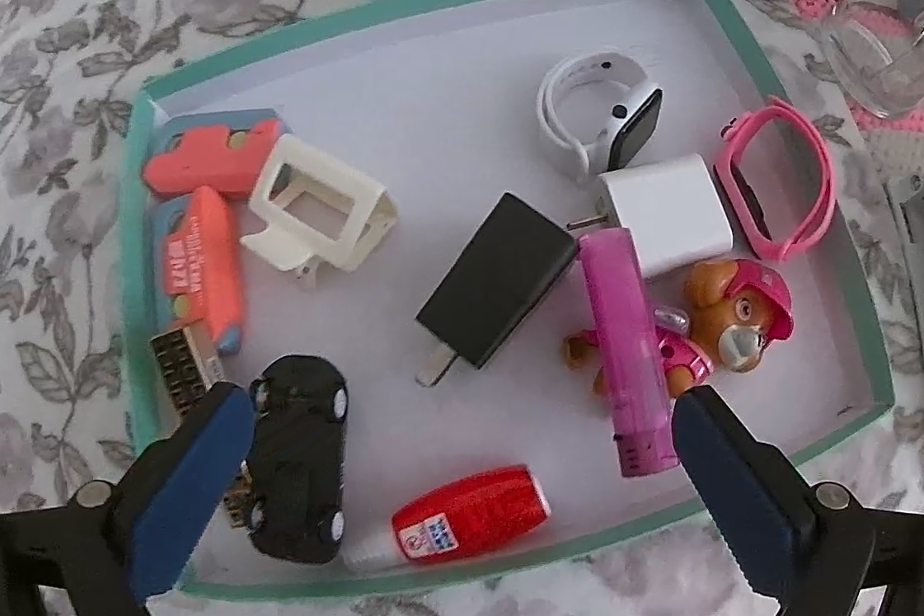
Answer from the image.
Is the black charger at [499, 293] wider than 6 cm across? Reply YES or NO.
NO
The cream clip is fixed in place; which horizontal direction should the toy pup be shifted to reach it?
Left
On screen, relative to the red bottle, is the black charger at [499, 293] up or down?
Up
